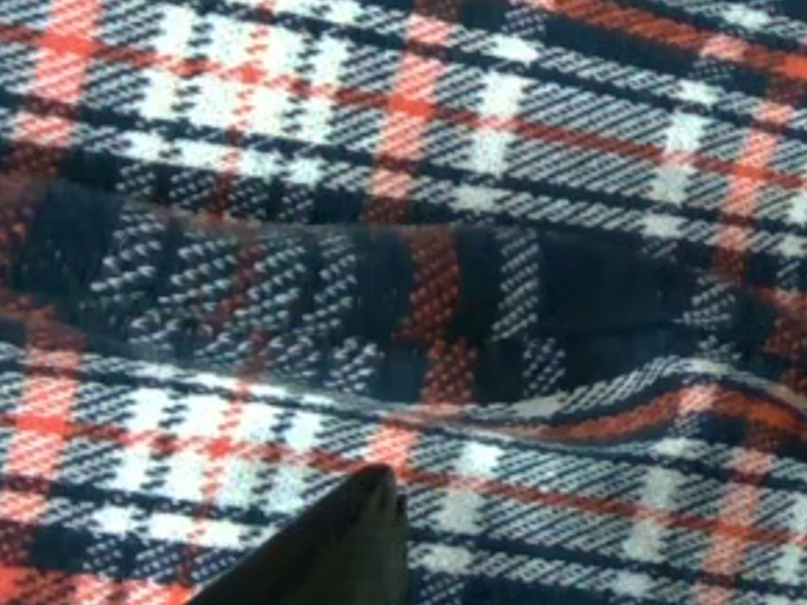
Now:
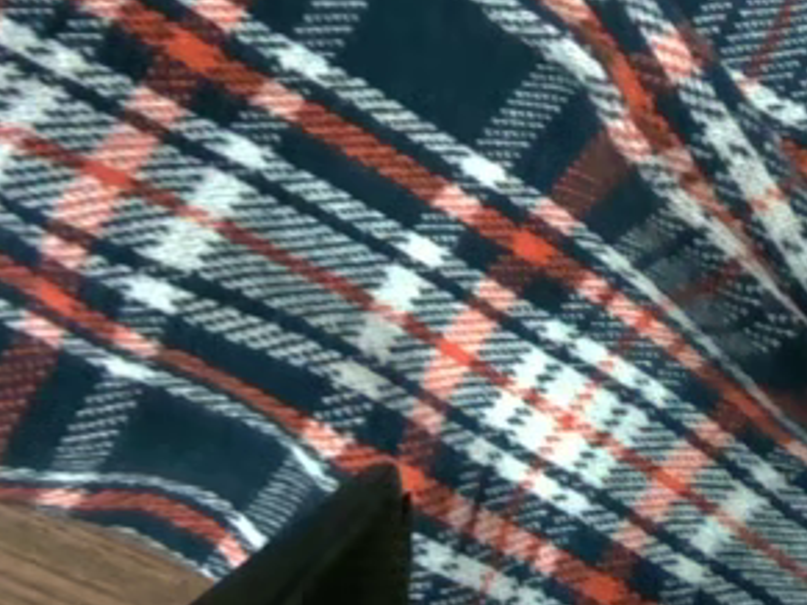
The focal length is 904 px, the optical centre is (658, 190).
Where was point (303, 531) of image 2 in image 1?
on the gripper
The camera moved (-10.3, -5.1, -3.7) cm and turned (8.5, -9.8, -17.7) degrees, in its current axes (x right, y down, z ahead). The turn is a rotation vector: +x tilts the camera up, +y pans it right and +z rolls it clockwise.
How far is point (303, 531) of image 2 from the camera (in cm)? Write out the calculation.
Same point in image 1: it moves with the camera, so can't triangulate
Depth ≈ 7.6 cm
